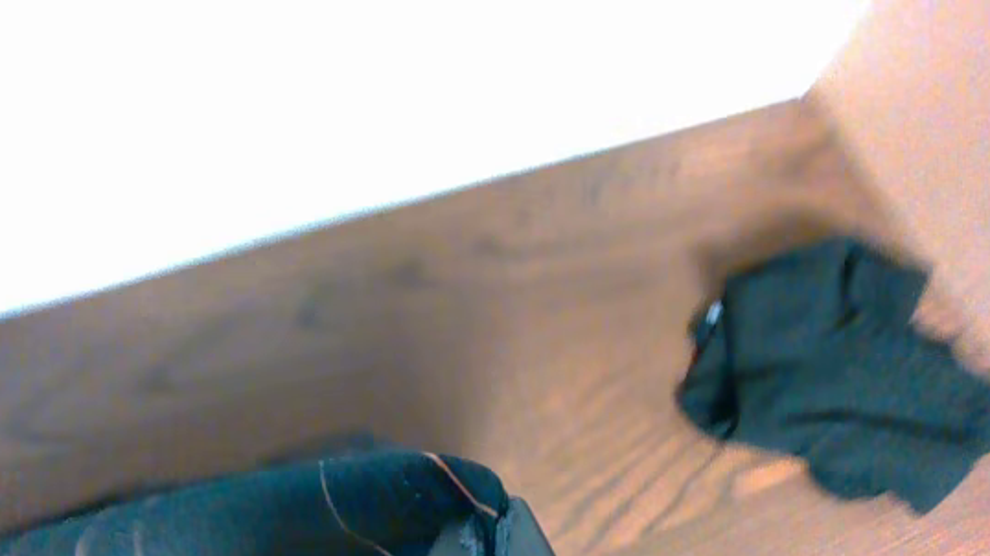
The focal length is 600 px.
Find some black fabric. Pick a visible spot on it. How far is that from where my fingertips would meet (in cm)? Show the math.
Where the fingertips would meet: at (484, 547), depth ≈ 9.5 cm
Black fabric: at (819, 383), depth ≈ 43.9 cm
Forward = object depth - fingertip depth = 43.9 - 9.5 = 34.4 cm
Right of the fingertips ≈ 24.7 cm
Down from the fingertips ≈ 0.6 cm
Straight-line distance = sqrt(forward^2 + right^2 + down^2) = sqrt(34.4^2 + 24.7^2 + 0.6^2) = 42.4 cm
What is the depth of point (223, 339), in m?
0.505
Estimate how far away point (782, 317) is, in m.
0.455
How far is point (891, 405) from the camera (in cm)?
43.4
